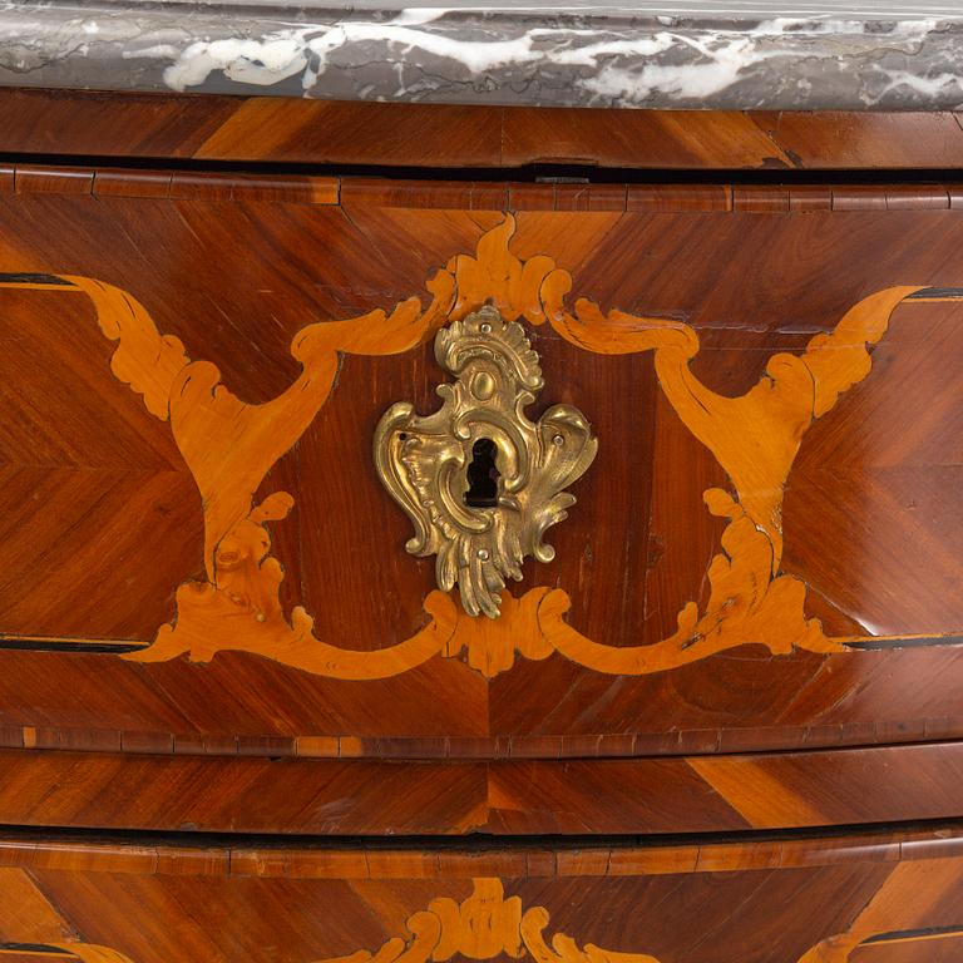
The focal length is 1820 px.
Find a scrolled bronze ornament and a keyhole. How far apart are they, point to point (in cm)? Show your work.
Scrolled bronze ornament: pixel (484, 462), depth ~ 59.0 cm
Keyhole: pixel (483, 475), depth ~ 58.8 cm
Difference across the image ~ 0.4 cm
Depth difference = 59.0 - 58.8 = 0.2 cm
Distance = sqrt(difference across the image**2 + depth difference**2) = sqrt(0.4**2 + 0.2**2) = 0.4 cm
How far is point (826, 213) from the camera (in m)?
0.561
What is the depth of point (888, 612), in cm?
59.7
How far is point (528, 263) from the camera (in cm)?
56.0
